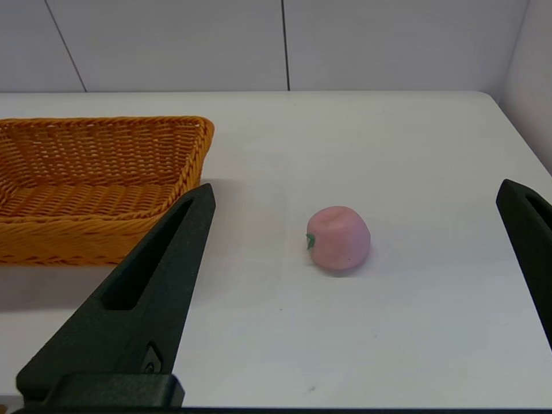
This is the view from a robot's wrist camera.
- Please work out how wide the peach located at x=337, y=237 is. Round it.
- It's about 6 cm across.
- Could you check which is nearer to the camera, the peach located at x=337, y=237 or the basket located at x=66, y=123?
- The peach is closest.
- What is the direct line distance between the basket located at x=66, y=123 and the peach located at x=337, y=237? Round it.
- Estimated: 34 cm.
